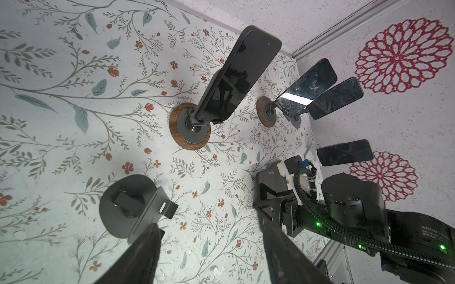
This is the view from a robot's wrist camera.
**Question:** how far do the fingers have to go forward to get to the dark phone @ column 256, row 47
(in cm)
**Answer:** 15.6

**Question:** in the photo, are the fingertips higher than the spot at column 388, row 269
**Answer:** yes

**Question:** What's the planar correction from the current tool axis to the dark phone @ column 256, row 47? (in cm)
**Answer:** right: 5.4; up: 9.6

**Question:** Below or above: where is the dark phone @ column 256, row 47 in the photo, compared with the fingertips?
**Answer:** above

